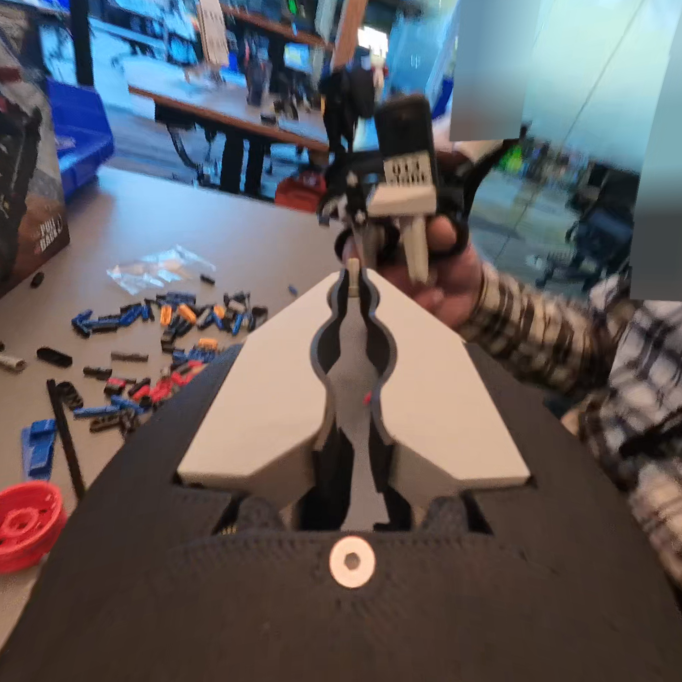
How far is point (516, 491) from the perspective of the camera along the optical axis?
6.3cm

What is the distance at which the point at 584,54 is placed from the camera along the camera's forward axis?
7.394 ft

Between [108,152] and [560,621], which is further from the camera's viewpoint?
[108,152]

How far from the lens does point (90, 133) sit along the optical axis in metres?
0.475

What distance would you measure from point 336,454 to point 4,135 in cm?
31.7

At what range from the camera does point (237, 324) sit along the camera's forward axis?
32.5 cm

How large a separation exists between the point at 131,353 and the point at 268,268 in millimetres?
192

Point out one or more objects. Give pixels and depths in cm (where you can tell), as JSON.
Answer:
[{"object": "grey table", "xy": [213, 216], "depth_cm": 49.2}, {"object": "small tan pin", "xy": [353, 271]}, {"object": "plastic bag", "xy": [158, 267], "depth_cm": 35.4}]

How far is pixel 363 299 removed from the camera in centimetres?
12.4

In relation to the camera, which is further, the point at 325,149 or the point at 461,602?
the point at 325,149

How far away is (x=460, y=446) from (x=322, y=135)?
5.844 ft

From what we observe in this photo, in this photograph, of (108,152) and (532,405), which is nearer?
(532,405)

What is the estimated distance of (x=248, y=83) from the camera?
162.8cm

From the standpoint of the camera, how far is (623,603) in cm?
5.0

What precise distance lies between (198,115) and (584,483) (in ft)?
5.730

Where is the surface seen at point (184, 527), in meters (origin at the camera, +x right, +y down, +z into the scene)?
(-0.024, 0.029, 0.061)

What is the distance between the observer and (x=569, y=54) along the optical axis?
234.5 centimetres

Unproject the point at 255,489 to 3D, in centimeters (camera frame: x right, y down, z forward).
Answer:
(-1.5, 2.5, 6.6)
